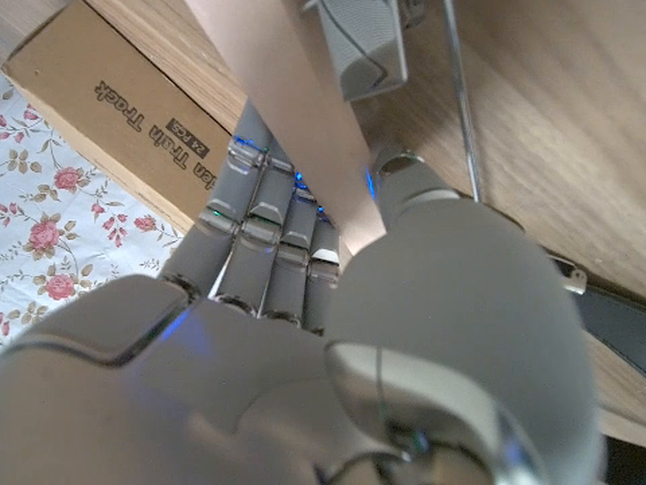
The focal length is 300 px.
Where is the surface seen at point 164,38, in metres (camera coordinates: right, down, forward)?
(-0.088, -0.104, 0.162)

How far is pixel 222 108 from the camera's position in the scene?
0.190 meters

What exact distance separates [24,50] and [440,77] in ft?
0.808

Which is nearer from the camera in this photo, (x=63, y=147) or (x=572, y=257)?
(x=572, y=257)

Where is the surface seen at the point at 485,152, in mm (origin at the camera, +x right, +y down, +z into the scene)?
(57, -29, 113)

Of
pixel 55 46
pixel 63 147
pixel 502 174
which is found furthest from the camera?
pixel 63 147

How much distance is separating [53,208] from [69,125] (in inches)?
22.38

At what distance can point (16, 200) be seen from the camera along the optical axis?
0.564 m

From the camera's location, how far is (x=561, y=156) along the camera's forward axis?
0.100 metres

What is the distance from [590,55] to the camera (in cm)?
7.8

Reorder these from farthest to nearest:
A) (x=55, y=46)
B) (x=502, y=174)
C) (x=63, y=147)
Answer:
(x=63, y=147), (x=55, y=46), (x=502, y=174)

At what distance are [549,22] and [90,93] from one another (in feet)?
0.763

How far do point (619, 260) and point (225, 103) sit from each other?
0.199m

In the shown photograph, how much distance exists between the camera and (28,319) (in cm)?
53.6

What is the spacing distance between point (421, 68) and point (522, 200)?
0.199 ft

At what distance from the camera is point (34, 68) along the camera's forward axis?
0.176 meters

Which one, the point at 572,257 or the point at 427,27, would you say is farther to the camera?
the point at 572,257

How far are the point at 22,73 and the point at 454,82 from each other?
0.246 metres

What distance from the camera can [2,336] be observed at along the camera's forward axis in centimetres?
51.9

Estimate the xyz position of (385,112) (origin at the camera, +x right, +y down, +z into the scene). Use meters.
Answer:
(0.024, -0.047, 0.123)

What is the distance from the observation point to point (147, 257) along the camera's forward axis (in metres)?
0.613

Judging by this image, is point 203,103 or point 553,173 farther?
point 203,103

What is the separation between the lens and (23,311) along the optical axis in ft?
1.757
